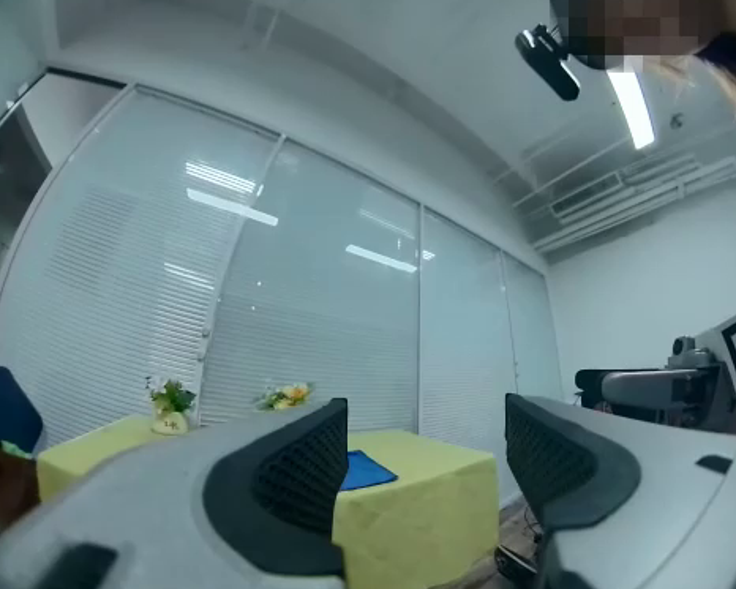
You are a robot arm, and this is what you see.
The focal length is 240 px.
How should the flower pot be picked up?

Grip the pot gently around its sides, keeping it upright and avoiding the flowers and leaves.

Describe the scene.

A gripper with two dark, textured fingers faces a table area covered in yellow-green cloth, with a folded blue cloth and flower arrangements. Behind it is a wall of glass panels with blinds, reflecting the ceiling lights. Part of a person shows at the top right, and some grey and black equipment stands on the right.

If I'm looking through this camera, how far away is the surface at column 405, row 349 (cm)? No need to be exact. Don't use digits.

One hundred thirty-six centimetres.

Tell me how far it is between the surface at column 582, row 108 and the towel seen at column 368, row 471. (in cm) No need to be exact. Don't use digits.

Three hundred twelve centimetres.

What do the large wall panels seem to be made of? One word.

Glass

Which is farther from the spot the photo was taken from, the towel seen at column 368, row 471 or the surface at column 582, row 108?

The surface at column 582, row 108.

